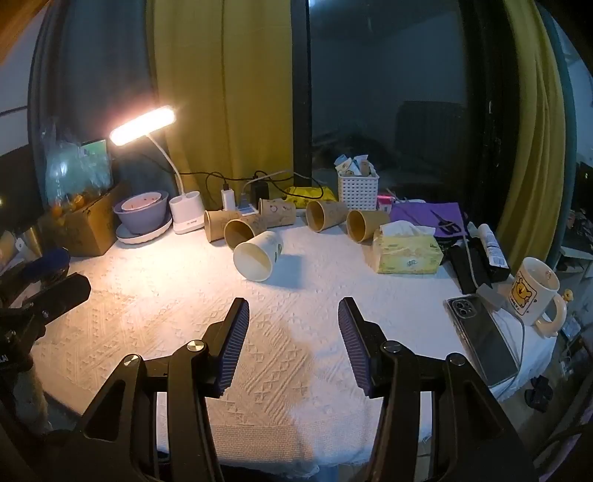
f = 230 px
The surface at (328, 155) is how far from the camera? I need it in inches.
The z-distance from the camera to the surface at (328, 155) is 26.4 inches.

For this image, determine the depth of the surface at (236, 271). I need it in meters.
The surface at (236, 271) sits 0.410 meters from the camera.

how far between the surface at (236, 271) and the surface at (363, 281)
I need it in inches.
The Euclidean distance from the surface at (236, 271) to the surface at (363, 281) measures 9.0 inches.

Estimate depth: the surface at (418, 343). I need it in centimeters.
The camera sees the surface at (418, 343) at a depth of 24.9 centimeters.

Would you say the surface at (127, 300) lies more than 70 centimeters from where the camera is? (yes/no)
no

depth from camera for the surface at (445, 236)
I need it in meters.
Relative to the camera, the surface at (445, 236) sits at a depth of 0.422 meters.

